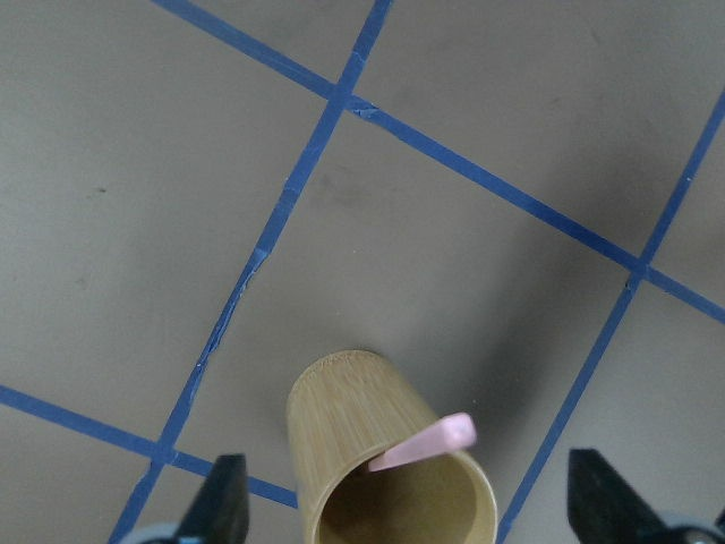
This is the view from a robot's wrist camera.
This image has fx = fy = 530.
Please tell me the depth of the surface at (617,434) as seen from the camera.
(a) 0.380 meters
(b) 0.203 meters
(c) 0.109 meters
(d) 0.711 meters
(a) 0.380 meters
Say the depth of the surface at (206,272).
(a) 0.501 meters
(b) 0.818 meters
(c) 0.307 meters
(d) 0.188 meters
(c) 0.307 meters
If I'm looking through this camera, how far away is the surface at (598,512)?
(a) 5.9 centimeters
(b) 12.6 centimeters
(b) 12.6 centimeters
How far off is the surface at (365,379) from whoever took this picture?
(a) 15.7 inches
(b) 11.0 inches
(b) 11.0 inches
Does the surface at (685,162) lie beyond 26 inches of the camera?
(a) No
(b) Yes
(a) No
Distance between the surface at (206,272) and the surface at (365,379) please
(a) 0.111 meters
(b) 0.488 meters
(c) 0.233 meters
(a) 0.111 meters
